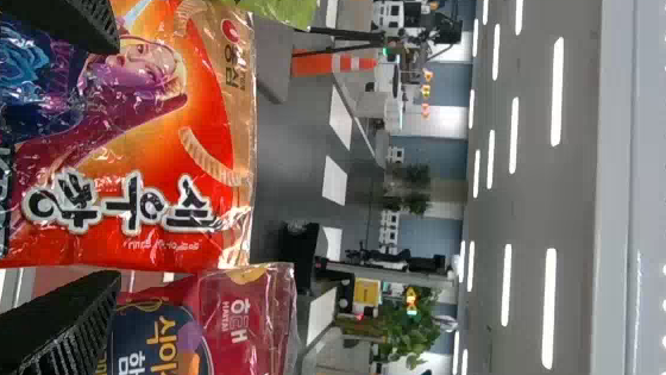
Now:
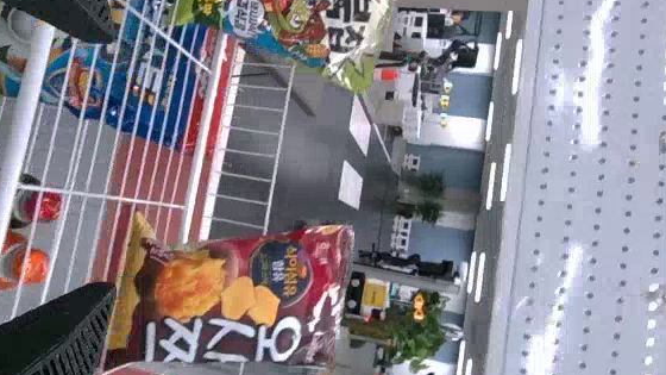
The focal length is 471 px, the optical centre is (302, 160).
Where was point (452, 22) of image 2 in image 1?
[429, 9]
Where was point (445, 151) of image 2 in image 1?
[429, 142]
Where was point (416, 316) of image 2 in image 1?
[410, 311]
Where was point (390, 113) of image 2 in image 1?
[371, 106]
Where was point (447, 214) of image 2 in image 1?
[435, 205]
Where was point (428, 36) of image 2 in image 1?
[405, 25]
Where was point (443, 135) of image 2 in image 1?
[425, 125]
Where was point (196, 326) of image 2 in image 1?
out of view
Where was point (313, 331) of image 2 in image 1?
out of view
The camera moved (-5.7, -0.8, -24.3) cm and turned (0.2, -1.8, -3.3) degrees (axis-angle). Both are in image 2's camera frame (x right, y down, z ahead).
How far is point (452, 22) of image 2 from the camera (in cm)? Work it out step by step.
In image 1: (429, 9)
Lens distortion: small
With the camera's turn undone = (429, 9) rotated by (-0.2, 1.8, 3.3) degrees = (453, 17)
Parallax in y = 17 − 22 = -5 px, too small to triangulate
Depth by eye ≈ 675.1 cm
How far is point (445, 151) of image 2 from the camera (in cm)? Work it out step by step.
In image 1: (429, 142)
Lens distortion: small
With the camera's turn undone = (429, 142) rotated by (-0.2, 1.8, 3.3) degrees = (446, 151)
Parallax in x = 446 − 445 = 1 px, too small to triangulate
Depth by eye ≈ 728.3 cm
